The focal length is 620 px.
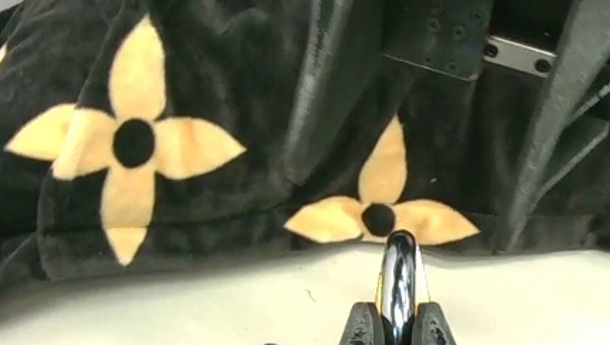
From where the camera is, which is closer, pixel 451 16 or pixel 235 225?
pixel 451 16

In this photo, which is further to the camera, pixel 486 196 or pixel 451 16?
pixel 486 196

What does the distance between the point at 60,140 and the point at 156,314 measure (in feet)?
0.472

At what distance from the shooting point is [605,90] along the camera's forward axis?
0.605 ft

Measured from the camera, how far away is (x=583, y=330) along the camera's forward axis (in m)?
0.440

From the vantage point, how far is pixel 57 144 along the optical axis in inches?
18.49

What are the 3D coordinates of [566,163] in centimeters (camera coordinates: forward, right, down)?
(19.1, 8.5, -0.4)

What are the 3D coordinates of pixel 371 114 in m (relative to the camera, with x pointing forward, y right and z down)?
(0.489, 0.053, -0.045)

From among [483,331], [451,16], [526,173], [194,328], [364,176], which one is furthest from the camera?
[364,176]

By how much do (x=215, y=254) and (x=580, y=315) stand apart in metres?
0.293

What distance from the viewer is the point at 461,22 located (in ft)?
0.714

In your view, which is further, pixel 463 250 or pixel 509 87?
pixel 463 250

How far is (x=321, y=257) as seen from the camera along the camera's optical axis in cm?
53.4

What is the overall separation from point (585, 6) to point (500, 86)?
1.050 feet

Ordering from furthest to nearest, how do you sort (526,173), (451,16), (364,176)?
(364,176) > (451,16) > (526,173)

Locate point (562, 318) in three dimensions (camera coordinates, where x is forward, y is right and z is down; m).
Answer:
(0.451, 0.201, 0.114)

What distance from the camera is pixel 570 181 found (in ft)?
1.595

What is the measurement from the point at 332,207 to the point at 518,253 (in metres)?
0.168

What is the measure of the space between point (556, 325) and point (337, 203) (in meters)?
0.204

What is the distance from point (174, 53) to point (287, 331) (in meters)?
0.220

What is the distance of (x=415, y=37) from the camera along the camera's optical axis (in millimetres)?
229

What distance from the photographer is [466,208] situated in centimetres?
49.9

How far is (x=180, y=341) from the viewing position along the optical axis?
46.6 centimetres
